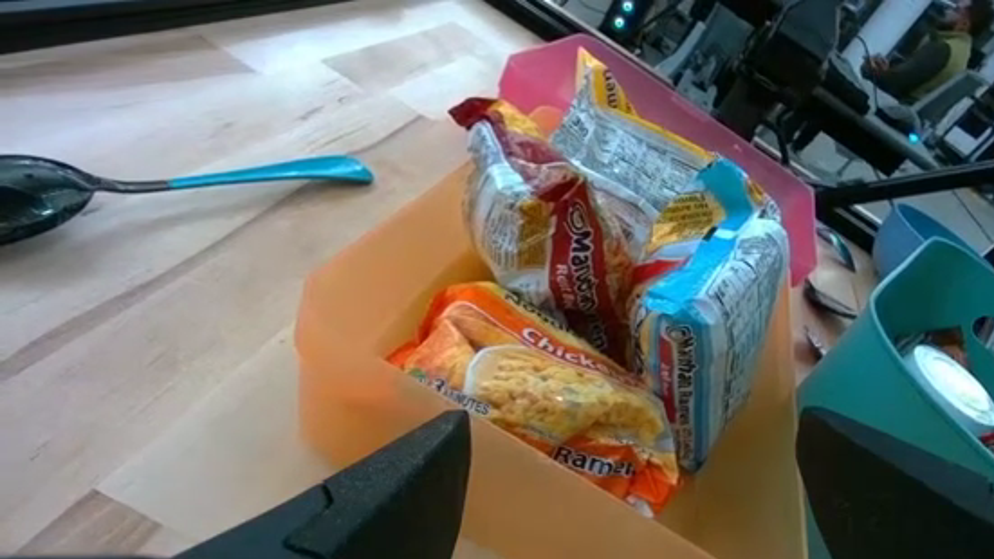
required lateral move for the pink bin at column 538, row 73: Left
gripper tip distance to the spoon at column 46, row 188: 9.7 in
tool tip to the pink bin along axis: 15.8 in
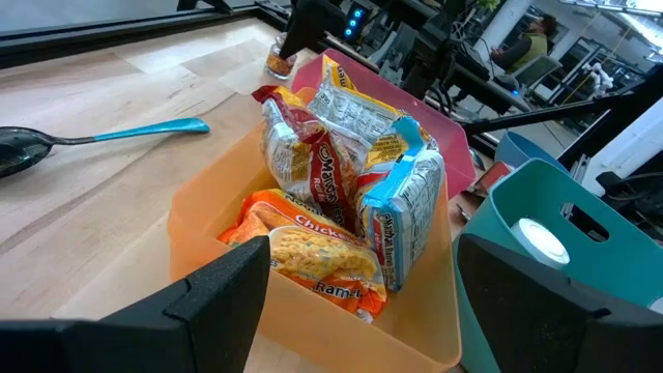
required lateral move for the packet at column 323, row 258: Left
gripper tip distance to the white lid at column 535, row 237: 8.0 in
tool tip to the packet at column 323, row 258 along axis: 3.6 in
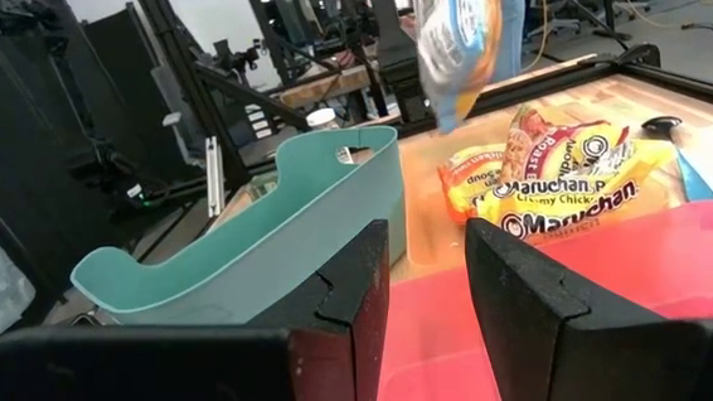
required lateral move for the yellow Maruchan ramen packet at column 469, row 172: Right
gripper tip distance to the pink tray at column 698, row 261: 9.7 in
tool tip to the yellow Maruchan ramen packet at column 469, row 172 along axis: 12.3 in
